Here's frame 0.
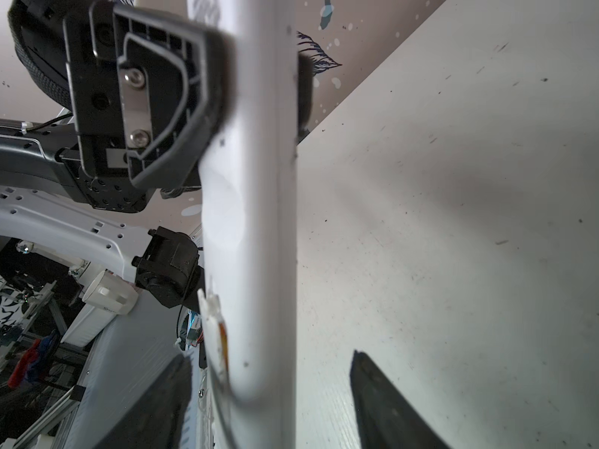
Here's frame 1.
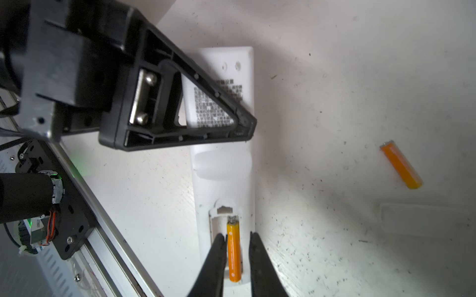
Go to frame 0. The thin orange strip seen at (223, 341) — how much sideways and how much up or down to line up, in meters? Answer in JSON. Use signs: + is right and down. {"right_m": -0.014, "down_m": -0.019}
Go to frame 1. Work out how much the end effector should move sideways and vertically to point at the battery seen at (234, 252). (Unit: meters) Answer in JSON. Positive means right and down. {"right_m": -0.001, "down_m": 0.035}
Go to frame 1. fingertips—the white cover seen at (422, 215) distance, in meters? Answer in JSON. {"result_m": 0.180}
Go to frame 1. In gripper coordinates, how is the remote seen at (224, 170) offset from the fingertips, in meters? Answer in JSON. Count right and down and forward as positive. {"right_m": -0.008, "down_m": -0.018, "forward_m": 0.040}
